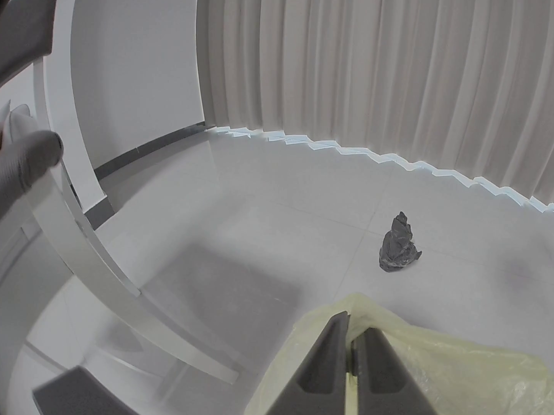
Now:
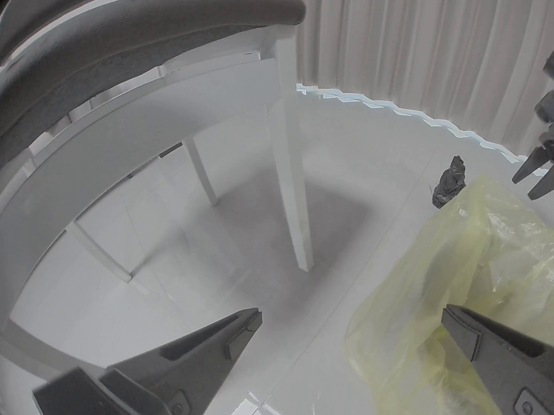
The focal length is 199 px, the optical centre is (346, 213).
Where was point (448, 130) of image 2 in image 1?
[397, 164]
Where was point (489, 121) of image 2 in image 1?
[438, 148]
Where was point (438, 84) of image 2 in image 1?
[381, 117]
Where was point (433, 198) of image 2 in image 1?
[380, 261]
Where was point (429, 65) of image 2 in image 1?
[369, 98]
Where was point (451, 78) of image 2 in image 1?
[393, 109]
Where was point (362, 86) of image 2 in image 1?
[304, 126]
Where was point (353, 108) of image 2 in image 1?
[296, 152]
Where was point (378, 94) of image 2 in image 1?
[320, 134]
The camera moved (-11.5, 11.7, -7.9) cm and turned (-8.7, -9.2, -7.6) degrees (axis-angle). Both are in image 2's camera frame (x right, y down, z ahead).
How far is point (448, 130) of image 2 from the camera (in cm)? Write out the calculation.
Match in image 1: (397, 164)
Lens distortion: too large to triangulate
Estimated depth ≈ 112.5 cm
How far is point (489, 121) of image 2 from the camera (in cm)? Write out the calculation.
Match in image 1: (438, 148)
Lens distortion: too large to triangulate
Estimated depth ≈ 97.1 cm
